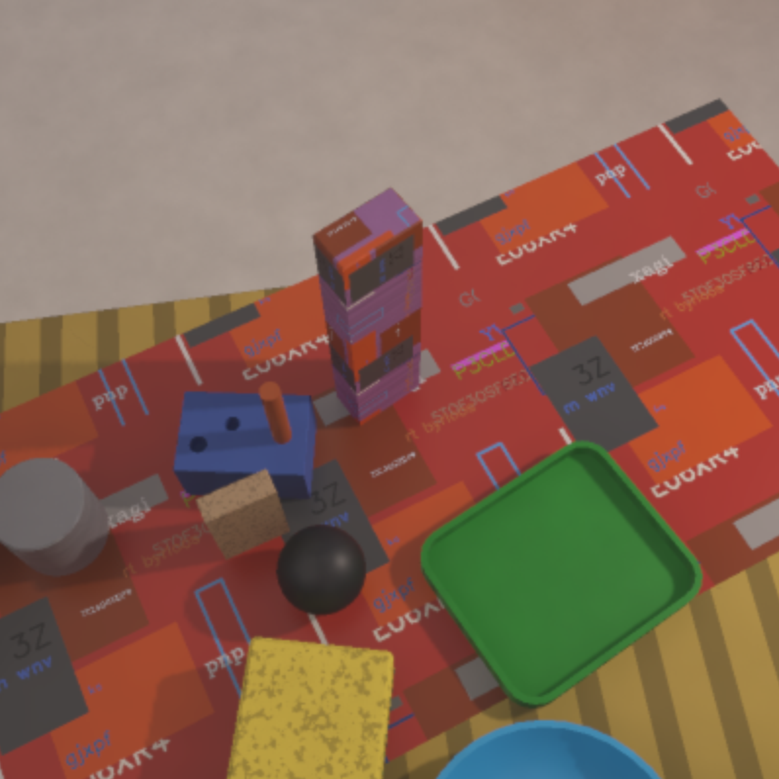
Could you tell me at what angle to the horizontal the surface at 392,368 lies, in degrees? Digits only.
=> 90
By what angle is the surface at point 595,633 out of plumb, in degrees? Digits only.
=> 90
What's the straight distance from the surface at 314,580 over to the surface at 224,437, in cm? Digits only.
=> 8.8
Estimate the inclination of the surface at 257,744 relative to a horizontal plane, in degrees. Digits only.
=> 0
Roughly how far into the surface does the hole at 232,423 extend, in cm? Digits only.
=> 1.0
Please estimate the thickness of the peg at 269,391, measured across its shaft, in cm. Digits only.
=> 1.0
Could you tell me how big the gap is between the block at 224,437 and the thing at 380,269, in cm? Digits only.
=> 1.7
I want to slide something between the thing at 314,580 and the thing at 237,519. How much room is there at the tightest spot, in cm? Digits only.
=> 1.1
